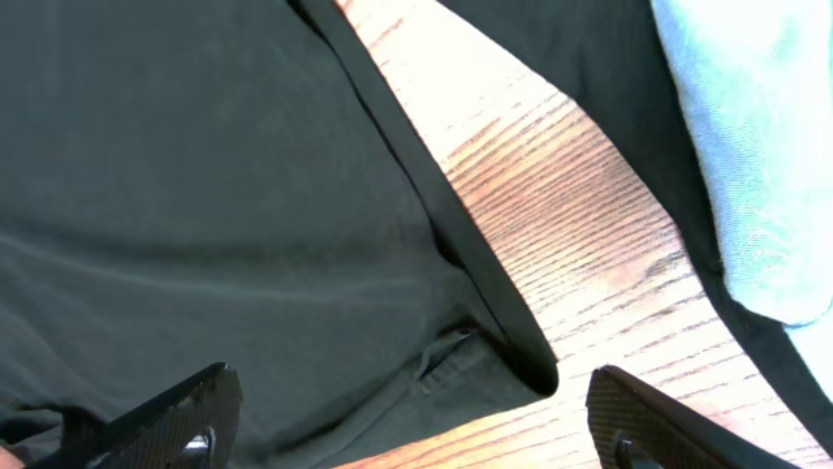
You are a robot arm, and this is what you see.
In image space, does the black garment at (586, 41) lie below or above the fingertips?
above
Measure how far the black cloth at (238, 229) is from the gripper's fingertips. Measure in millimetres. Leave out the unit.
171
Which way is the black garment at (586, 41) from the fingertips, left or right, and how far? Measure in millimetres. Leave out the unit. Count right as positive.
57
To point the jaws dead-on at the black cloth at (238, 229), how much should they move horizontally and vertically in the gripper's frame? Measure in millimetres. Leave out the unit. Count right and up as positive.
[-97, -24]
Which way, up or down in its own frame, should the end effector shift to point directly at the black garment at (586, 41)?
up
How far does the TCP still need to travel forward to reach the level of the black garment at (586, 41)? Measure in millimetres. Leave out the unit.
81
